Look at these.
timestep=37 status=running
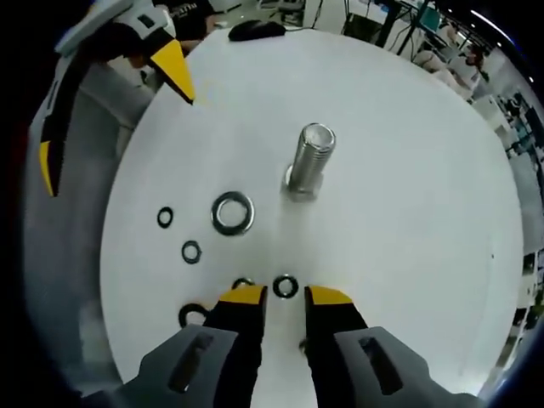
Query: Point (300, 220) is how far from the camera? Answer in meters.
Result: 0.139 m
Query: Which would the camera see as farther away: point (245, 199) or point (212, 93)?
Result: point (212, 93)
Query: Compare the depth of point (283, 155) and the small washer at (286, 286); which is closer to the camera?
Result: the small washer at (286, 286)
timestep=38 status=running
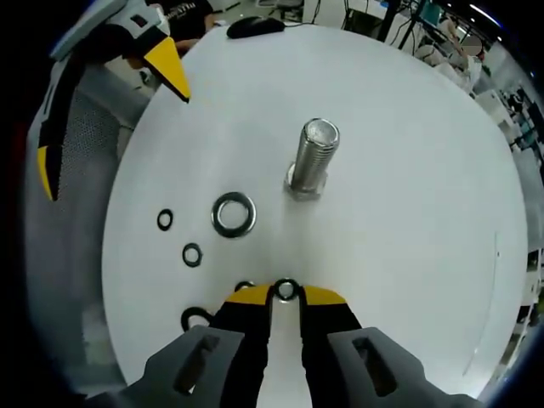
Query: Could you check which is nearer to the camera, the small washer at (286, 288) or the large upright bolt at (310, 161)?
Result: the large upright bolt
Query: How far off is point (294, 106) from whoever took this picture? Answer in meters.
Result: 0.160 m
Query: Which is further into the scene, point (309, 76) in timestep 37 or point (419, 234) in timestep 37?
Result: point (309, 76) in timestep 37
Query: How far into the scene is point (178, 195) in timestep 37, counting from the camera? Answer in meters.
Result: 0.141 m
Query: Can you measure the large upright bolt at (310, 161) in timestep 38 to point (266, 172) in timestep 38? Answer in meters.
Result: 0.058 m
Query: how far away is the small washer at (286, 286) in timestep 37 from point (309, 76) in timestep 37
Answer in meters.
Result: 0.239 m
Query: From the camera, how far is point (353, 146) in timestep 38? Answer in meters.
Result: 0.150 m
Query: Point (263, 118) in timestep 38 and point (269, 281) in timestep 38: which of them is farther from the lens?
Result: point (263, 118) in timestep 38
